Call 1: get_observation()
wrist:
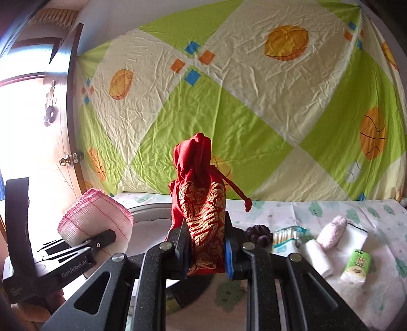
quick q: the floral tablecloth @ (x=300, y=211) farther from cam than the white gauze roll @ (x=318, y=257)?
yes
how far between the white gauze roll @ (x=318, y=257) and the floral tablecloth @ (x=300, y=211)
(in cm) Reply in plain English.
It comes to 19.6 cm.
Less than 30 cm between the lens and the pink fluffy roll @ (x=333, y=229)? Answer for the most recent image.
yes
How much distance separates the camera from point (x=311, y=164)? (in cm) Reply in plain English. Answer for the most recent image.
36.6 cm, roughly.
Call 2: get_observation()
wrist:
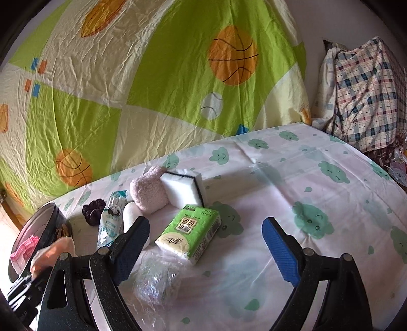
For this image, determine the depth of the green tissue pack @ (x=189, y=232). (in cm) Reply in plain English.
It's 16.1 cm away.
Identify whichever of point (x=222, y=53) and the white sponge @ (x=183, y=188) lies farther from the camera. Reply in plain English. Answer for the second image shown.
Point (x=222, y=53) is deeper.
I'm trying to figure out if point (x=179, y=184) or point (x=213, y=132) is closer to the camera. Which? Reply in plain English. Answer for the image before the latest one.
Point (x=179, y=184), by the look of it.
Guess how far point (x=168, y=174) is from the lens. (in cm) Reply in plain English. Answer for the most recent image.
It's about 21.0 cm away.
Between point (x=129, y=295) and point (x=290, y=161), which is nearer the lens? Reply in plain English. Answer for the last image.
The closer one is point (x=129, y=295).
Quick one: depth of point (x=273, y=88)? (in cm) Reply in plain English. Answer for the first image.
That's 31.5 cm.
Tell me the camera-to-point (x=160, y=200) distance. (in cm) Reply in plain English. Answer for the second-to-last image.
Maybe 53.8 cm.
